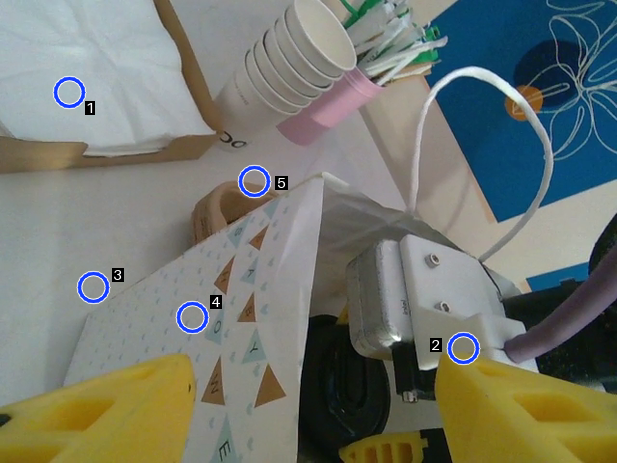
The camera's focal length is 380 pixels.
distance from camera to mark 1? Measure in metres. 0.324 m.
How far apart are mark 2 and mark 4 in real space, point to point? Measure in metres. 0.112 m.
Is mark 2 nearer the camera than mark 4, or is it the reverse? Mark 2.
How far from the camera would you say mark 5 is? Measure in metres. 0.503 m.
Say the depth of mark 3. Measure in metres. 0.321 m.
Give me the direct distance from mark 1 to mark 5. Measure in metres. 0.231 m.
